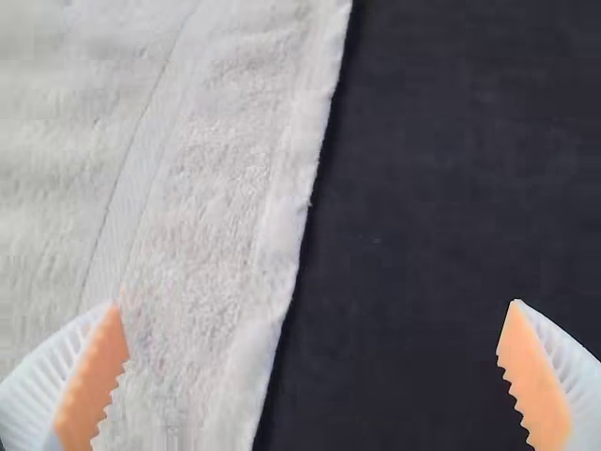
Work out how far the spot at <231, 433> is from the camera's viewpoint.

The camera is 181 mm from the spot at <231, 433>.

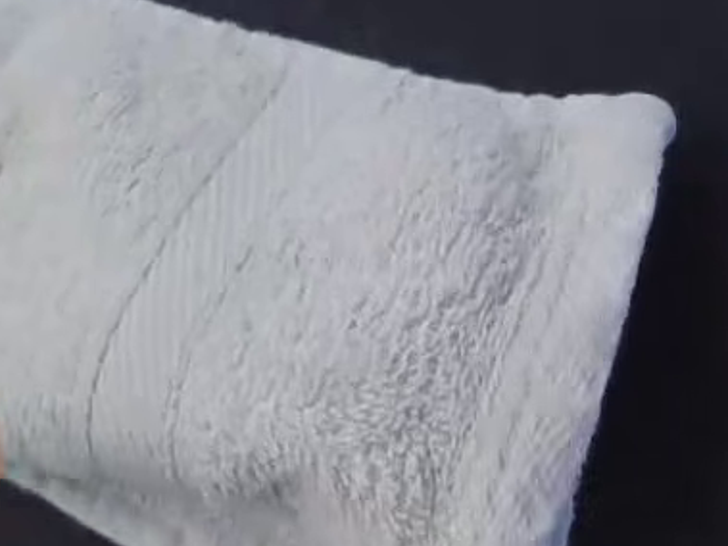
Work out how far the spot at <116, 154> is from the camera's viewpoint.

The camera is 216 mm from the spot at <116, 154>.

